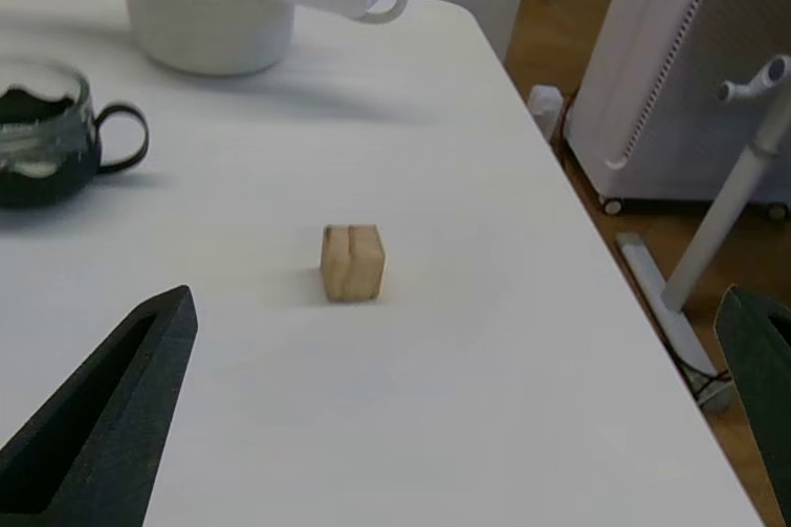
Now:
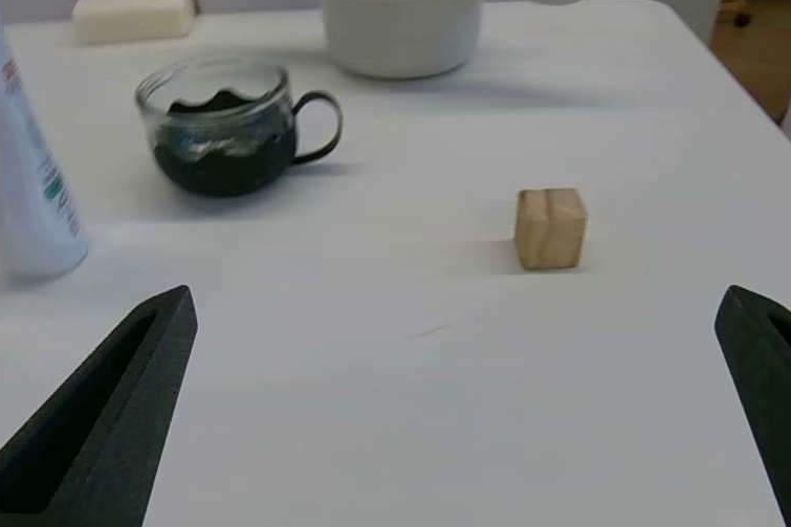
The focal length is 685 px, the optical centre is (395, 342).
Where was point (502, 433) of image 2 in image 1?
[304, 470]
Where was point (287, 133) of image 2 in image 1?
[90, 149]
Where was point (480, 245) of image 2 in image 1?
[288, 274]
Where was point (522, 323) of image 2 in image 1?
[325, 357]
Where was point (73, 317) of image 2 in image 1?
out of view
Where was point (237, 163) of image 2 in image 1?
[33, 182]
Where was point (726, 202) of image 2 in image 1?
[507, 232]
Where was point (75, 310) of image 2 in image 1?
out of view
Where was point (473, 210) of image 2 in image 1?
[281, 233]
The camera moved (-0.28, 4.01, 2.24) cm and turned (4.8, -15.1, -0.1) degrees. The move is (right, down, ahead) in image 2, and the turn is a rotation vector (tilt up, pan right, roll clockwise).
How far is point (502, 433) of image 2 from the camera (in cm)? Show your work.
Match in image 1: (304, 470)
Lens distortion: small
Corrected for the turn = (304, 470) rotated by (-4.8, 15.1, 0.1) degrees = (485, 531)
Parallax in y = 531 - 433 = 98 px
Pixels from centre = 531 - 342 = 189 px
Depth = (focal length * move down - pixels from centre * move ahead) / parallax = (685 * 4.01 - 189 * 2.24) / 98 = (2746.85 - 423.36) / 98 = 2323.49 / 98 = 23.7 cm
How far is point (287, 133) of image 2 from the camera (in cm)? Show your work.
Match in image 1: (90, 149)
Lens distortion: small
Corrected for the turn = (90, 149) rotated by (-4.8, 15.1, 0.1) degrees = (292, 221)
Parallax in y = 221 - 133 = 88 px
Pixels from centre = 221 - 342 = -121 px
Depth = (focal length * move down - pixels from centre * move ahead) / parallax = (685 * 4.01 - (-121) * 2.24) / 88 = (2746.85 - (-271.04)) / 88 = 3017.89 / 88 = 34.3 cm
